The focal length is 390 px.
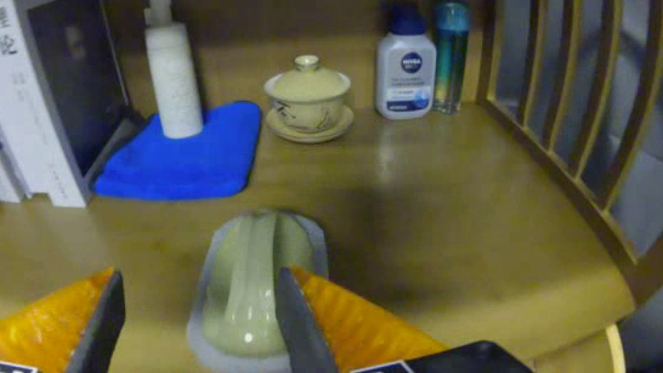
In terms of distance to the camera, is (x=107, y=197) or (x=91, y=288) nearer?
(x=91, y=288)

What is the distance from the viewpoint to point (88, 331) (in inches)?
3.56

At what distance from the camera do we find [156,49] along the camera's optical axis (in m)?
0.32

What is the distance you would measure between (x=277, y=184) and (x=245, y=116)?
11.3 cm

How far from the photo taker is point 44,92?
0.708 ft

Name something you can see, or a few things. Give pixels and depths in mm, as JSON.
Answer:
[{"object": "lidded tea bowl", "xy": [309, 101], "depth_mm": 337}, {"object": "blue cloth", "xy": [187, 158], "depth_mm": 326}, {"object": "white pump bottle", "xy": [173, 67], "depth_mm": 328}]

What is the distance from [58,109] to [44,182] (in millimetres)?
82

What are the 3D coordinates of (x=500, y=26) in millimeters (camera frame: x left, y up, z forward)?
(-199, 179, 362)

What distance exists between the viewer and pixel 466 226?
0.28 meters

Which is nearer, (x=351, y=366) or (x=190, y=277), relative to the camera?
(x=351, y=366)

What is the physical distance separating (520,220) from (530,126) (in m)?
0.13

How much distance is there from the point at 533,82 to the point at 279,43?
0.27 meters

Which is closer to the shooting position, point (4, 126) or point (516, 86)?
point (4, 126)

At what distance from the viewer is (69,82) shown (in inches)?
9.94

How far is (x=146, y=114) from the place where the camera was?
40.6 centimetres

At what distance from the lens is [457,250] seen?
26.1cm

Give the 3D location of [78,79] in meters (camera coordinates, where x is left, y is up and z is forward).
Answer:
(0.211, 0.100, 0.267)

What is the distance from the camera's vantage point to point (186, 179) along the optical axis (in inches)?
12.04
